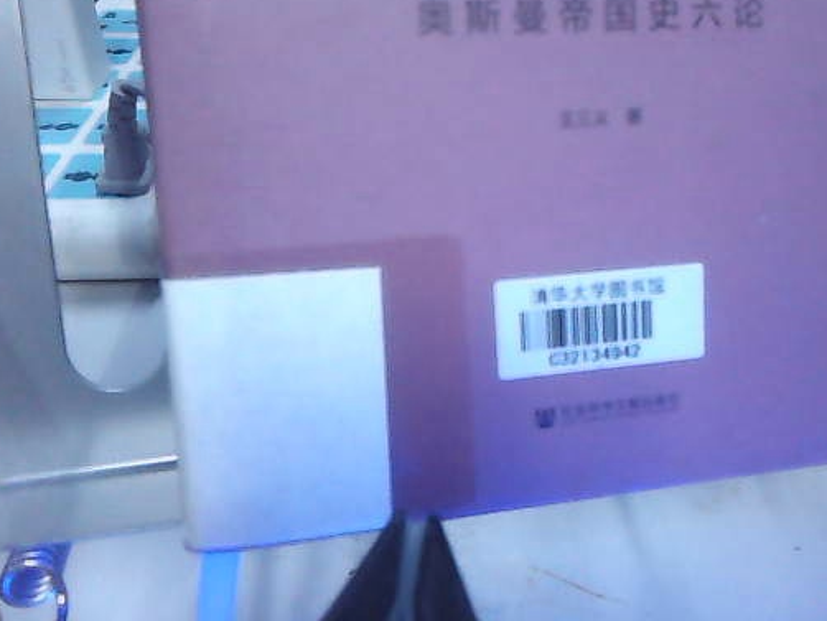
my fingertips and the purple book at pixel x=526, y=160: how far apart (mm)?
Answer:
58 millimeters.
